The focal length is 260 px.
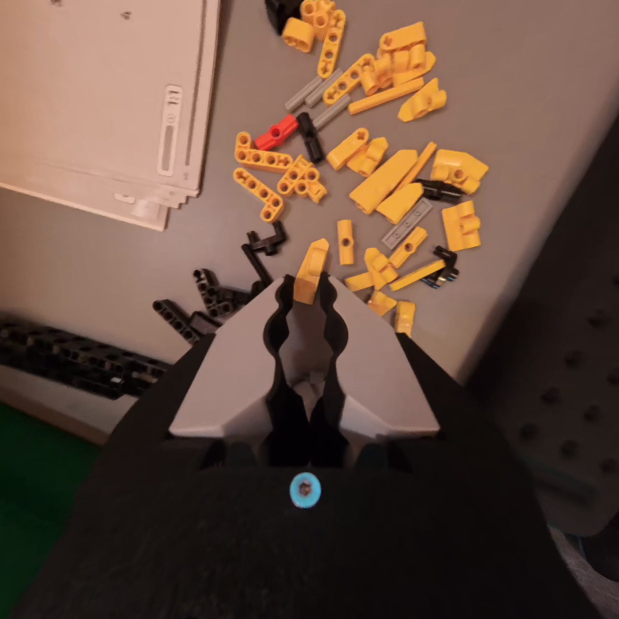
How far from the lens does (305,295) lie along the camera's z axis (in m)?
0.15

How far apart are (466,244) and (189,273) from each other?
0.525 feet

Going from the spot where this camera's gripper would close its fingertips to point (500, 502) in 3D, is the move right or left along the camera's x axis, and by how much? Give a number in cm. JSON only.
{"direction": "right", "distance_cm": 3.8}

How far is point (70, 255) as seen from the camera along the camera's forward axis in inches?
6.28

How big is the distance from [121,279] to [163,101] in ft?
0.34

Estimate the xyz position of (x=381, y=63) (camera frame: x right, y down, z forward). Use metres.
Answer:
(0.034, -0.117, 0.124)

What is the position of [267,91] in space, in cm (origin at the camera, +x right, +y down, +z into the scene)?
(-2.3, -11.9, 14.2)

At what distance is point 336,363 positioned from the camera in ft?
0.27

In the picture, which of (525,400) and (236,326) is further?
(525,400)

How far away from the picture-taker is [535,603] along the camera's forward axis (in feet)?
0.12

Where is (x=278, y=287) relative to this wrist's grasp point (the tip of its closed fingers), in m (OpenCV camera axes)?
(-0.015, 0.004, -0.030)

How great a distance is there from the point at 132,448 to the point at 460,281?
16.3 cm

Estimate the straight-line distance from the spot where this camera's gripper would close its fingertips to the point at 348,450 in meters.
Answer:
0.10

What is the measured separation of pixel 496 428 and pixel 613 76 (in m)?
0.19

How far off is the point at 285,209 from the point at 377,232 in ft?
0.18

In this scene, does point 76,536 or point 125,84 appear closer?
point 76,536

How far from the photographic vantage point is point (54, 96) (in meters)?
0.15

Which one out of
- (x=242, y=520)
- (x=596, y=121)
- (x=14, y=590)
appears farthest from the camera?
(x=596, y=121)

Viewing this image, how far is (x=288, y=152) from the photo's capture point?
14.5 centimetres

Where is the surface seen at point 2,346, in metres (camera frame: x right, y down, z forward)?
(-0.186, 0.022, 0.157)

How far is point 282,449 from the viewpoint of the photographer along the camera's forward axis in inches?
6.20

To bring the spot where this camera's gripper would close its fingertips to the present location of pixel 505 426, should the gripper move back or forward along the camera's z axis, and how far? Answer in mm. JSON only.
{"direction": "back", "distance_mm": 18}

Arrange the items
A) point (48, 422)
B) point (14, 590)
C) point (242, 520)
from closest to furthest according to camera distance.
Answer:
point (242, 520), point (14, 590), point (48, 422)

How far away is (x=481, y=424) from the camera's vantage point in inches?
2.59

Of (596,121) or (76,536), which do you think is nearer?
(76,536)

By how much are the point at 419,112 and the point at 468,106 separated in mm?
26

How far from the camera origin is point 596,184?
0.418 ft
